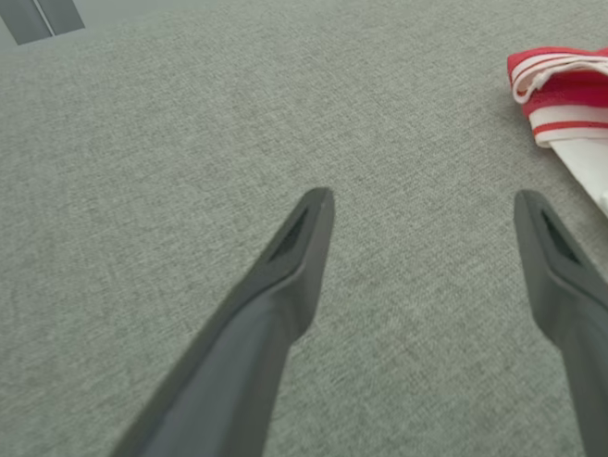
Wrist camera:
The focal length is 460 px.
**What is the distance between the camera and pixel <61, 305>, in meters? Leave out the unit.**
0.152

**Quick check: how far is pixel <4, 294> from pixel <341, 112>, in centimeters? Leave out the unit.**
13.2

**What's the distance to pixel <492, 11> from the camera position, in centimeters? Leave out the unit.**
25.1

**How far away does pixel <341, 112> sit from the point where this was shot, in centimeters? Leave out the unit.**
19.7

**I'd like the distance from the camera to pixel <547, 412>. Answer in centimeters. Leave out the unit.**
11.2

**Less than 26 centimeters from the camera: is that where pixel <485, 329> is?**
yes

